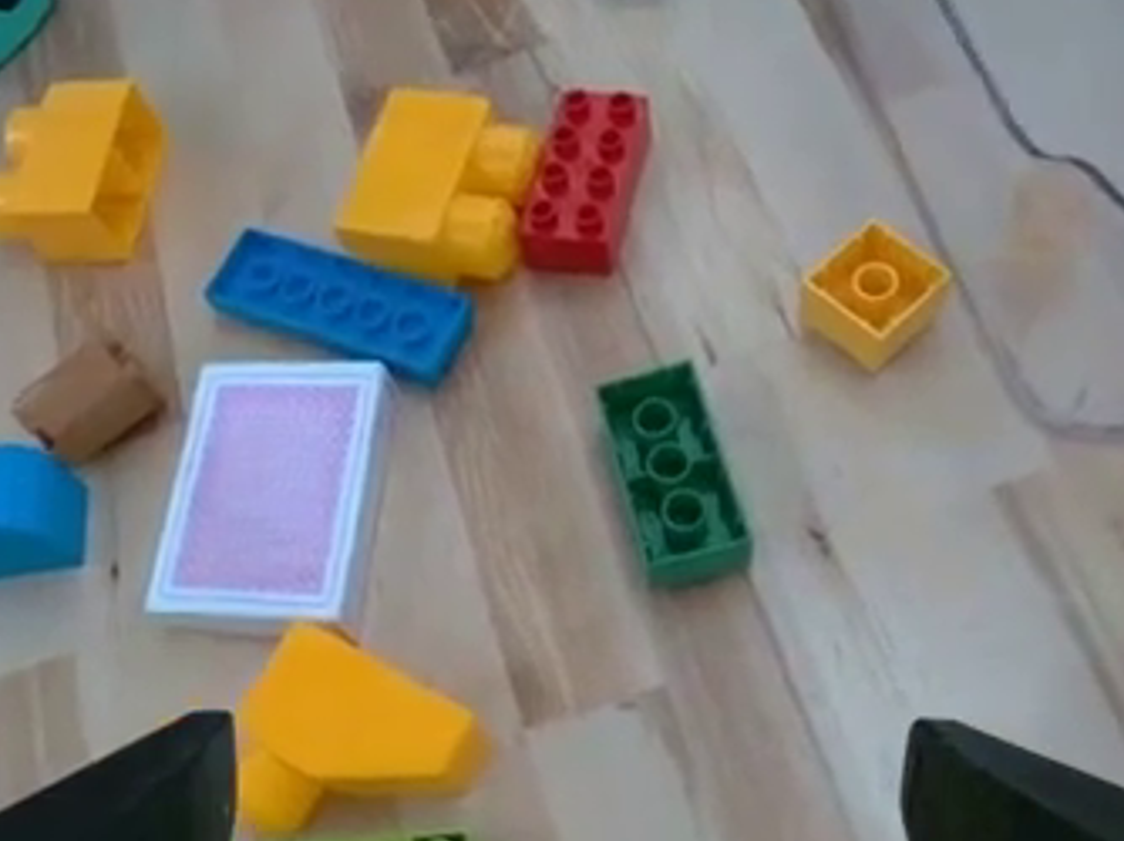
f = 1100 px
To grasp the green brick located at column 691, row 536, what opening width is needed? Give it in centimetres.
About 3.2 centimetres.
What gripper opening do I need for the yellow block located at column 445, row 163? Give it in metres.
About 0.057 metres.
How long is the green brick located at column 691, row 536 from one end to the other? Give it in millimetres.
About 69 millimetres.
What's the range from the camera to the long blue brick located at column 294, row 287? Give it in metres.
About 0.397 metres.
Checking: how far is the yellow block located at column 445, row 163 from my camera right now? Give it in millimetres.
About 376 millimetres.
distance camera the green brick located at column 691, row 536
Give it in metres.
About 0.320 metres.
